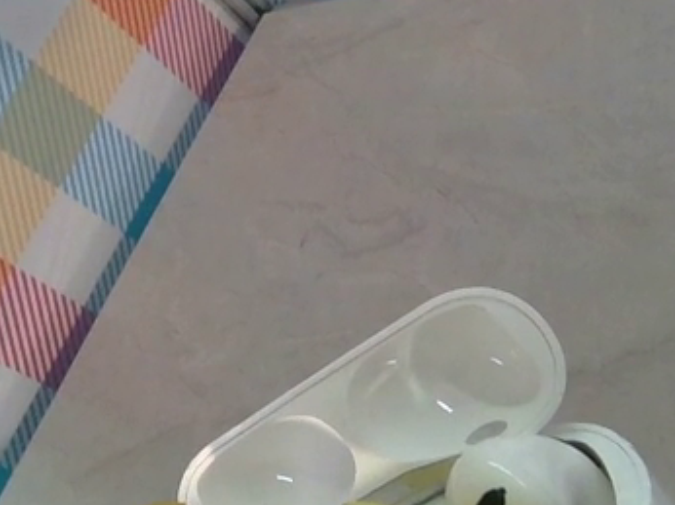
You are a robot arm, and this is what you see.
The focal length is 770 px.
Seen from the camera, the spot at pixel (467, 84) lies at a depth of 568 mm.
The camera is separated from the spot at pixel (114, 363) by 654 mm.
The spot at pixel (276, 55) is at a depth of 756 mm.
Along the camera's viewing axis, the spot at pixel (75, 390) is 669 mm out.
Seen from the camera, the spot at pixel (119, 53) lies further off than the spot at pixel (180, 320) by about 136 mm.
